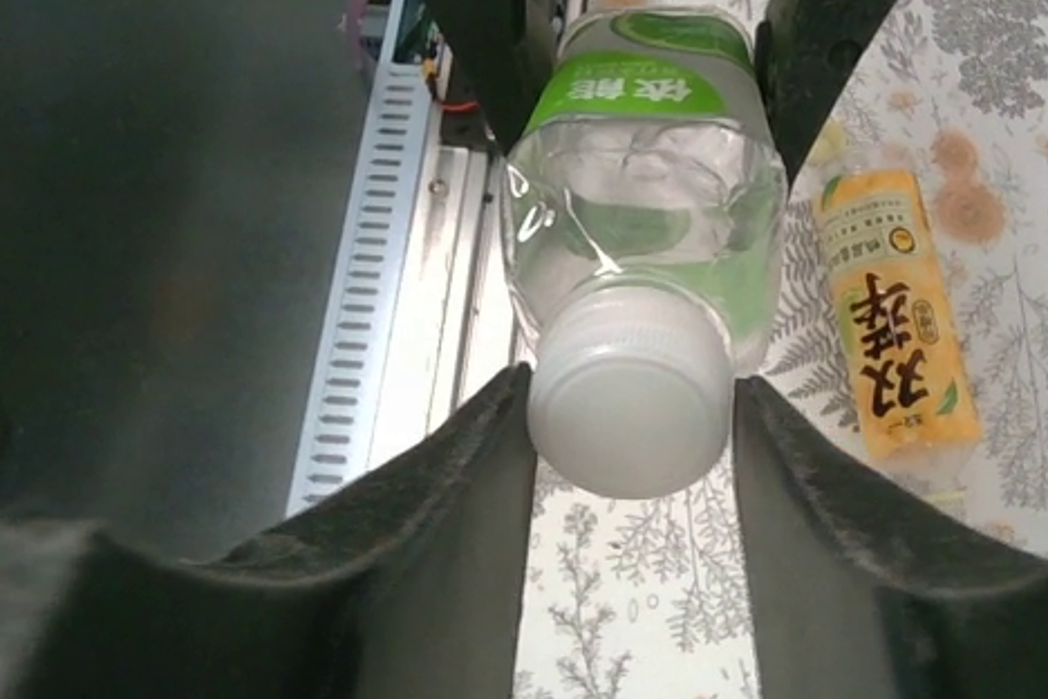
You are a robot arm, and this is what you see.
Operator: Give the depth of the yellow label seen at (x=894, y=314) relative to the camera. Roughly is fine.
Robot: The distance from the camera to the yellow label seen at (x=894, y=314) is 468 millimeters.
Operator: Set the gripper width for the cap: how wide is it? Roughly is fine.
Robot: A grasp on the cap requires a jaw opening of about 31 millimeters.
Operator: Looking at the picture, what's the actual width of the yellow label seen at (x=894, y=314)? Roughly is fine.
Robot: The yellow label seen at (x=894, y=314) is approximately 58 millimeters in width.
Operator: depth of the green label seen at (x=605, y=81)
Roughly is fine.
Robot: From where the picture was taken, the green label seen at (x=605, y=81) is about 190 millimeters away.
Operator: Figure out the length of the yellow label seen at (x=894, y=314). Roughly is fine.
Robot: Measured end to end, the yellow label seen at (x=894, y=314) is approximately 152 millimeters.
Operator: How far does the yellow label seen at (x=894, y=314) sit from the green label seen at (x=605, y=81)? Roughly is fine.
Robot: In the real scene, the green label seen at (x=605, y=81) and the yellow label seen at (x=894, y=314) are separated by 319 millimeters, point to point.
